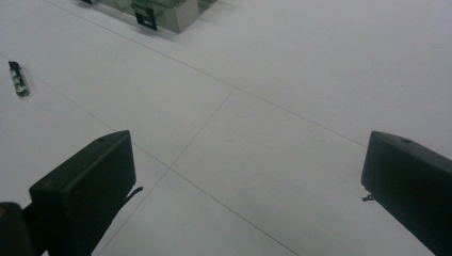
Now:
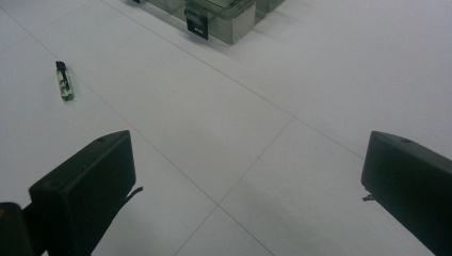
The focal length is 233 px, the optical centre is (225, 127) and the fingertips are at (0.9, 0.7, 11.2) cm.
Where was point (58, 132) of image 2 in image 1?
[14, 125]
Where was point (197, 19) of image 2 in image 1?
[144, 11]
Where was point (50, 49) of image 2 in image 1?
[3, 51]
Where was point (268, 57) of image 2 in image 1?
[212, 40]
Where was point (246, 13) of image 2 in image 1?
[188, 2]
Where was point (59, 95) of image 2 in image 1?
[13, 91]
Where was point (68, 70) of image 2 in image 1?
[22, 69]
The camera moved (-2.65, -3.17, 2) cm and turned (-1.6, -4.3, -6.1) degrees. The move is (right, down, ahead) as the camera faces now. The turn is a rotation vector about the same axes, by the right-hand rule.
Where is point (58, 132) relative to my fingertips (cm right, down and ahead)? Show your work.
Match in image 1: (14, 125)
Lens distortion: small
Corrected for the turn = (14, 125) rotated by (1.6, 4.3, 6.1) degrees = (45, 99)
Parallax in y = 99 − 132 = -33 px
Pixels from centre = 99 − 127 = -28 px
Depth = (focal length × move down − pixels from centre × move ahead) ÷ parallax = (233 × (-3.17) − (-28) × 2) ÷ (-33) = (-738.61 − (-56)) ÷ (-33) = -682.61 ÷ (-33) = 20.7 cm
Right of the camera ≈ -15.1 cm
Down from the camera ≈ 0.5 cm
Offset = (right, down, depth) − fingertips = (-15.1, 0.5, 20.7) − (0.9, 0.7, 11.2) = (-16.0, -0.2, 9.5) cm
Between the fingers? no
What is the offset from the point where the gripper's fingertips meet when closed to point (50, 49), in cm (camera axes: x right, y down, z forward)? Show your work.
Match in image 1: (3, 51)
Lens distortion: small
Corrected for the turn = (3, 51) rotated by (1.6, 4.3, 6.1) degrees = (41, 28)
Parallax in y = 28 − 49 = -21 px
Pixels from centre = 28 − 127 = -99 px
Depth = (focal length × move down − pixels from centre × move ahead) ÷ parallax = (233 × (-3.17) − (-99) × 2) ÷ (-21) = (-738.61 − (-198)) ÷ (-21) = -540.61 ÷ (-21) = 25.7 cm
Right of the camera ≈ -19.5 cm
Down from the camera ≈ -8.8 cm
Offset = (right, down, depth) − fingertips = (-19.5, -8.8, 25.7) − (0.9, 0.7, 11.2) = (-20.4, -9.5, 14.5) cm
Between the fingers? no
